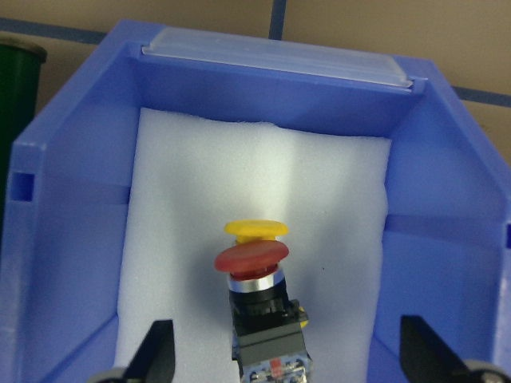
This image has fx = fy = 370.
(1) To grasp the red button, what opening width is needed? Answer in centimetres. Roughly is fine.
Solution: 2
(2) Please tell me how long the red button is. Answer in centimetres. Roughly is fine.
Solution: 4
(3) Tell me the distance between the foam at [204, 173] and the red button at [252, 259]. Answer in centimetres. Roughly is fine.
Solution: 8
